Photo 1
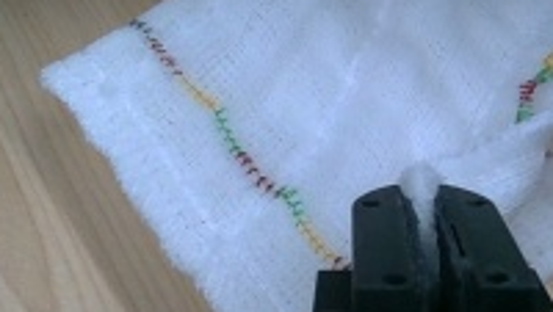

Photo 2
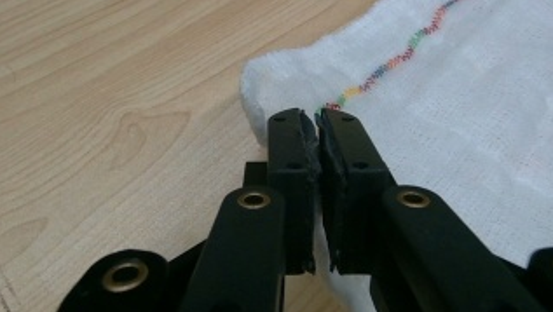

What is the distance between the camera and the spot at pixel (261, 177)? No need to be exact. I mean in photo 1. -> Around 6 in.
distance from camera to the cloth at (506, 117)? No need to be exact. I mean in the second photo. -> Around 6 in.
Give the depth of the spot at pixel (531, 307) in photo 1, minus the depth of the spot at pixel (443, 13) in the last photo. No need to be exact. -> -5 in.
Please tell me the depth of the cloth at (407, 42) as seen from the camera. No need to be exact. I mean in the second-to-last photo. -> Around 7 in.
